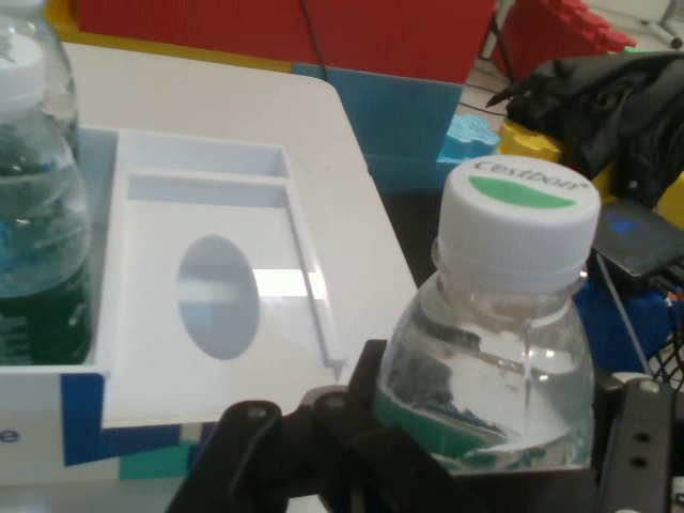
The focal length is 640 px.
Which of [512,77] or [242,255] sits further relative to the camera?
[512,77]

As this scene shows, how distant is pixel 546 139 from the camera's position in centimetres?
127.5

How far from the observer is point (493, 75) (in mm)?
2545

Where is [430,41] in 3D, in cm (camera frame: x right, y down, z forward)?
(13.6, -33.7, 102.3)

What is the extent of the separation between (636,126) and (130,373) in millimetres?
1185

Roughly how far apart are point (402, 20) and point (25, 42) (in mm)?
837

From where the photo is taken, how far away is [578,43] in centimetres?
217.0

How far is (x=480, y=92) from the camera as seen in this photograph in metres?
2.38

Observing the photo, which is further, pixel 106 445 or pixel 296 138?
pixel 296 138

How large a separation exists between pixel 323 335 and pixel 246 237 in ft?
0.27

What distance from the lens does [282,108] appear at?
0.66 m

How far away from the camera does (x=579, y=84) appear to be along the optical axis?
49.17 inches

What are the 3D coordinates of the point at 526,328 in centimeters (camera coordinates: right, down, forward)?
(3.9, 1.6, 13.8)

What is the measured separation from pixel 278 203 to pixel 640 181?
1.06 meters

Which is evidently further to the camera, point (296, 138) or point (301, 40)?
point (301, 40)

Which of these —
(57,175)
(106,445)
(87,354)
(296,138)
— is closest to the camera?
(57,175)

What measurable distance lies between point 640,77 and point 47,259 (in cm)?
126.4

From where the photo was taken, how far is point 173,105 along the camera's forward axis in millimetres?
609

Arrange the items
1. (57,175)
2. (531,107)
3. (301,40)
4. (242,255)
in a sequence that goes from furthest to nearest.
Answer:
(531,107)
(301,40)
(242,255)
(57,175)

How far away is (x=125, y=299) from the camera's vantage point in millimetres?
301

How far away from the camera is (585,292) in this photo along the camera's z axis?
918 millimetres

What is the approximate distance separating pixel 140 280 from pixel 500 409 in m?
0.22

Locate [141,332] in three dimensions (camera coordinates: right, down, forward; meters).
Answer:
(-0.090, 0.035, 0.289)
